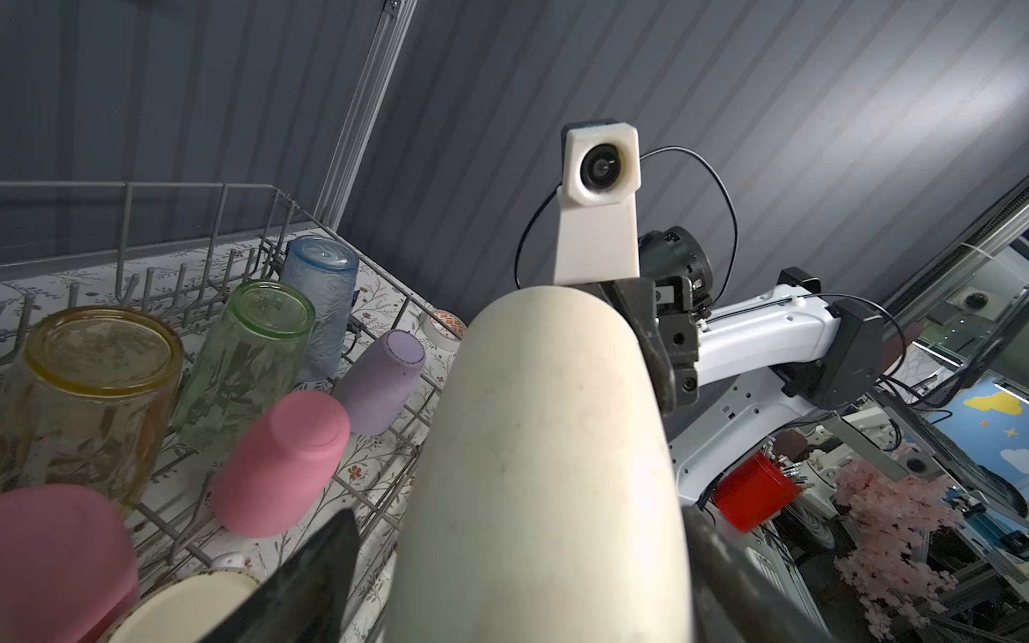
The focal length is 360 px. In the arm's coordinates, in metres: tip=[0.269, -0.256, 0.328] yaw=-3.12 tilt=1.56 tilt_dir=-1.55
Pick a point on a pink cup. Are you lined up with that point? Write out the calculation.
Pink cup: at (273, 478)
Going straight down, the gripper lands at: (512, 530)
Error right in the image ≈ -0.091 m
Error up in the image ≈ 0.125 m
Image right, in the arm's axes = (cos(yaw), sin(yaw)) = (cos(-3.12), sin(-3.12)) = (-1.000, -0.022)
Image up, in the arm's axes = (-sin(yaw), cos(yaw)) = (0.022, -1.000)
Move = error right × image right + error up × image up = -0.091 × (-1.000, -0.022) + 0.125 × (0.022, -1.000) = (0.094, -0.123) m
New position = tip + move = (0.269, -0.256) + (0.094, -0.123) = (0.363, -0.379) m
Distance to move = √(0.094² + (-0.123)²) = 0.155 m
Lined up (within 0.02 m)? 0.155 ≥ 0.02, so no
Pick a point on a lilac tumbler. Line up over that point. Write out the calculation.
Lilac tumbler: at (377, 384)
Going straight down, the gripper lands at: (512, 530)
Error right in the image ≈ -0.057 m
Error up in the image ≈ 0.254 m
Image right, in the arm's axes = (cos(yaw), sin(yaw)) = (cos(-3.12), sin(-3.12)) = (-1.000, -0.022)
Image up, in the arm's axes = (-sin(yaw), cos(yaw)) = (0.022, -1.000)
Move = error right × image right + error up × image up = -0.057 × (-1.000, -0.022) + 0.254 × (0.022, -1.000) = (0.063, -0.253) m
New position = tip + move = (0.269, -0.256) + (0.063, -0.253) = (0.332, -0.509) m
Distance to move = √(0.063² + (-0.253)²) = 0.261 m
Lined up to begin with (within 0.02 m)? 0.261 ≥ 0.02, so no
